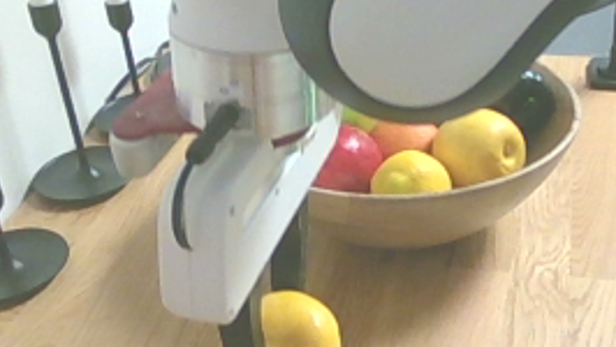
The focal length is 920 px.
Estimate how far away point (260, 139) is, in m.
0.464
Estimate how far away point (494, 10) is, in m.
0.327
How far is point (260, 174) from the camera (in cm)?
46.4
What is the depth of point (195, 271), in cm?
43.4
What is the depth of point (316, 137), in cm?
55.6
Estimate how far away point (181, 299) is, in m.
0.444
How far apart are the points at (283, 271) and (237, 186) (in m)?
0.169
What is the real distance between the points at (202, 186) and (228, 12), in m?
0.082
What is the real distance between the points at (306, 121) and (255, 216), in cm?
5.5
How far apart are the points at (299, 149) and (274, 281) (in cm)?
11.3
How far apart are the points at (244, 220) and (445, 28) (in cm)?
17.7
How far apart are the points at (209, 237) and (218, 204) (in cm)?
1.6
